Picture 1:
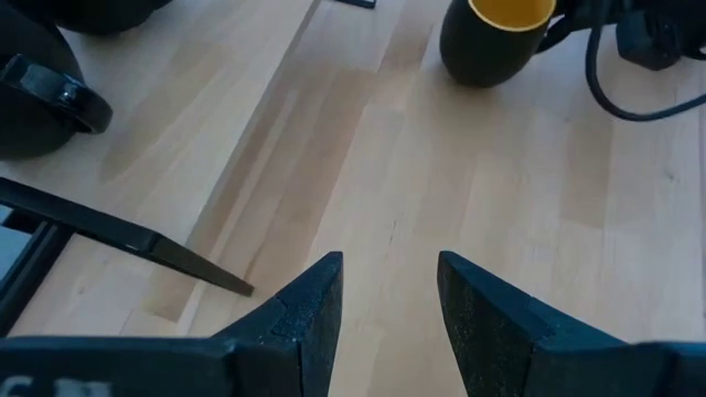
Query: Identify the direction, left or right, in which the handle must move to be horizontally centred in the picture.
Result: Right
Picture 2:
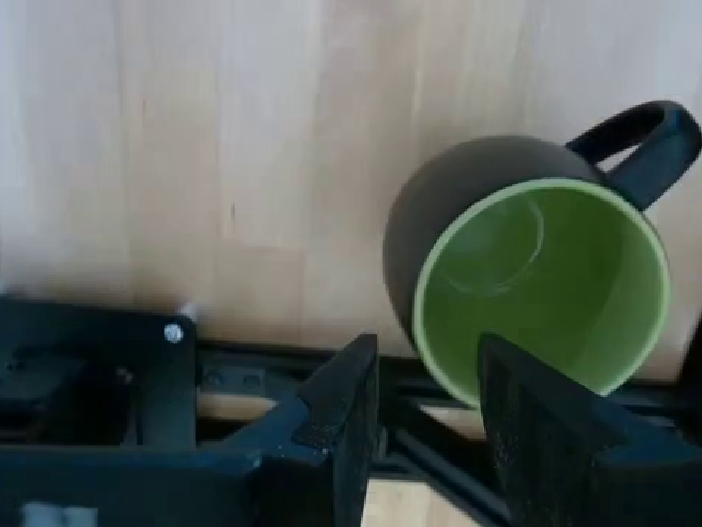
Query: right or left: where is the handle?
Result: Right
